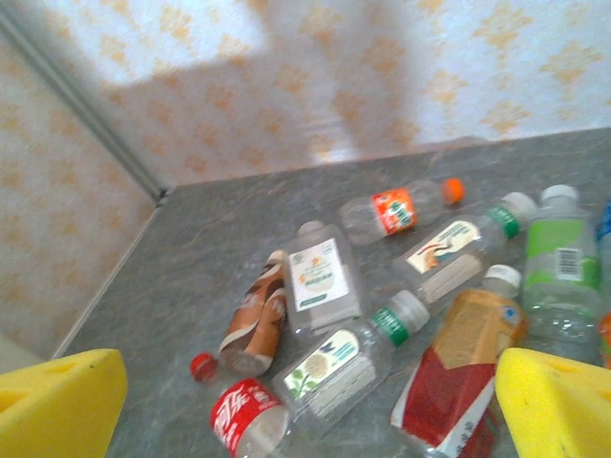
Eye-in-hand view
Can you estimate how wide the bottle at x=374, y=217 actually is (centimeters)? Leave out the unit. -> 4.9
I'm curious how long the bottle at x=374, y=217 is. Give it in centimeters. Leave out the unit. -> 15.8
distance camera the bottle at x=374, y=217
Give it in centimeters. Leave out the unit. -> 46.0
